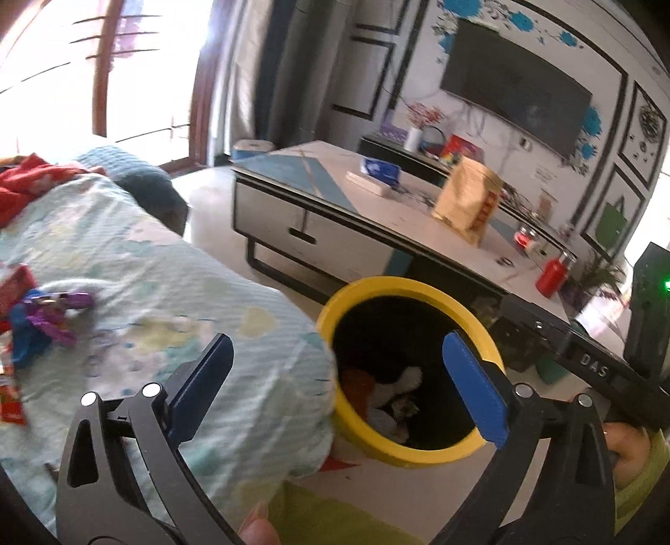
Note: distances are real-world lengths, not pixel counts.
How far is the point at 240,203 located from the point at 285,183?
0.722ft

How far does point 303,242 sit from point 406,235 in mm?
343

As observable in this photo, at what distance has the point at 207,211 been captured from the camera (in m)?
1.359

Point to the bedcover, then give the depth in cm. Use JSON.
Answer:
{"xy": [167, 284], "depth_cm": 20.3}

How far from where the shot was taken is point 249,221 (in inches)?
35.64

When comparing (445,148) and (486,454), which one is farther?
(445,148)

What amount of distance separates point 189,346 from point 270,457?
0.330 feet

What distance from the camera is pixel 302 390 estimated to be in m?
0.173

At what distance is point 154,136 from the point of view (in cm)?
131.8

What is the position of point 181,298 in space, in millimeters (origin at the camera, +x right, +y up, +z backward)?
(-135, -28, -197)

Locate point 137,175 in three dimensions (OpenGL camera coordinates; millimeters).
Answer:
(-572, 265, -549)

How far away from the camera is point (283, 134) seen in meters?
2.049

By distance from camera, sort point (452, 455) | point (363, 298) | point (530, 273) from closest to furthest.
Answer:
point (452, 455) < point (363, 298) < point (530, 273)

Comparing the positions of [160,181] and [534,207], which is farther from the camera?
[534,207]

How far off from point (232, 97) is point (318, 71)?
76.7 cm

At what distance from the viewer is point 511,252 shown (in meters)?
0.854

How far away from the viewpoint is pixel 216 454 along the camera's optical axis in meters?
0.115

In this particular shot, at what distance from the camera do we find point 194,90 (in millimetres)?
1339
